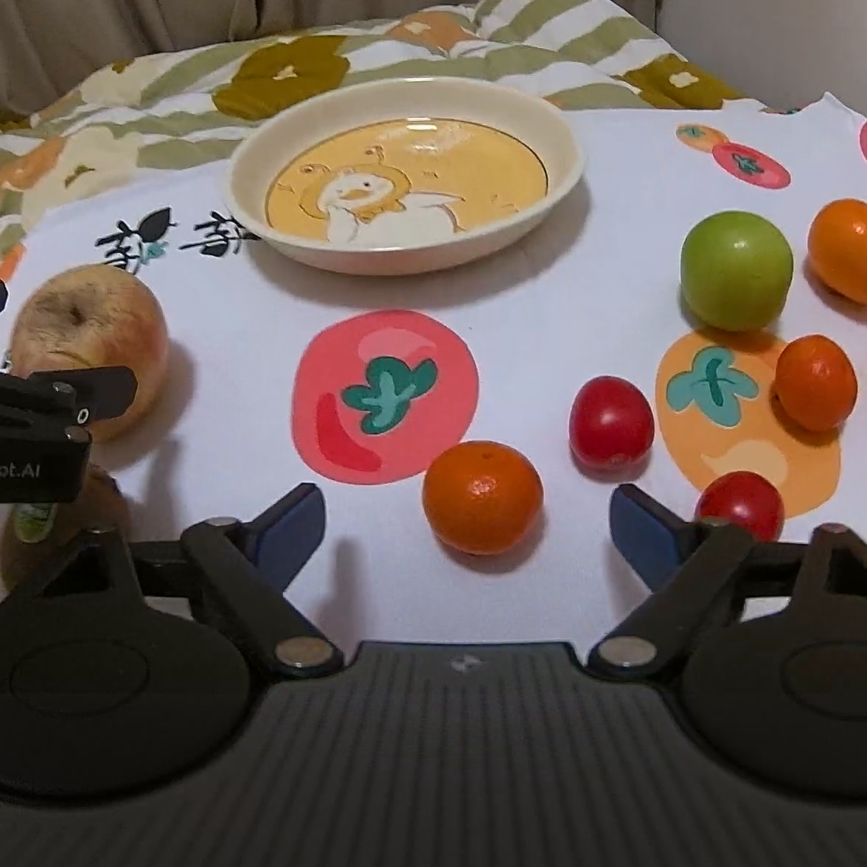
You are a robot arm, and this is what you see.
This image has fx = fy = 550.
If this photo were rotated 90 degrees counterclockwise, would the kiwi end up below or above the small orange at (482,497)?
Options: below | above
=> below
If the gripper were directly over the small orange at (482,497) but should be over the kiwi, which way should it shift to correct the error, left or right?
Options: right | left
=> left
